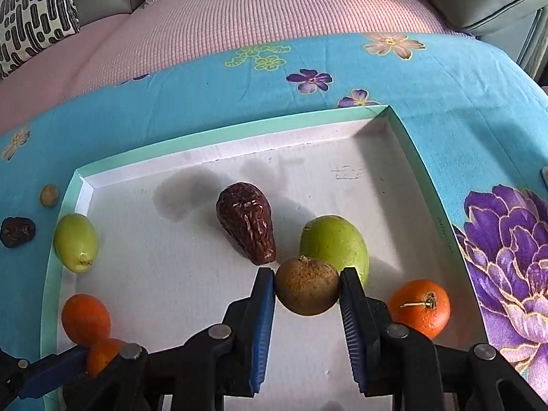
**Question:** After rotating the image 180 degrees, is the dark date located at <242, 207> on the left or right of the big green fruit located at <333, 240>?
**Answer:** Right

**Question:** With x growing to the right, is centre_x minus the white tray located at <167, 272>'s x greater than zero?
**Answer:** Yes

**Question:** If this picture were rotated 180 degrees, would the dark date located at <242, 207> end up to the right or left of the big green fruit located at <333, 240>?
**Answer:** Right

